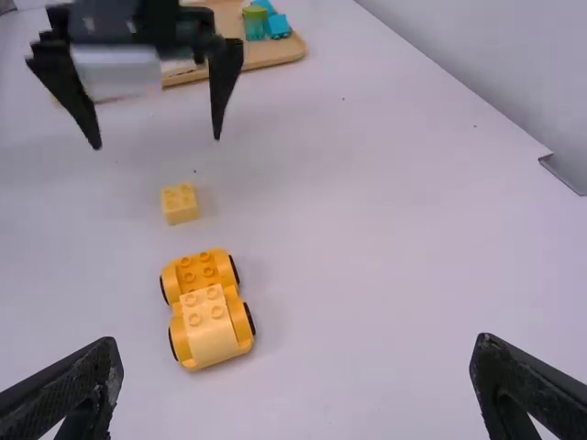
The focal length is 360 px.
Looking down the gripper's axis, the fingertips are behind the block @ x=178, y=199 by 256 mm.
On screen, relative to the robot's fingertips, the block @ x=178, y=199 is higher.
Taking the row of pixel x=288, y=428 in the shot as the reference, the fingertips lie above it.
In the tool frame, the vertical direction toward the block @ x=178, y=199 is down.
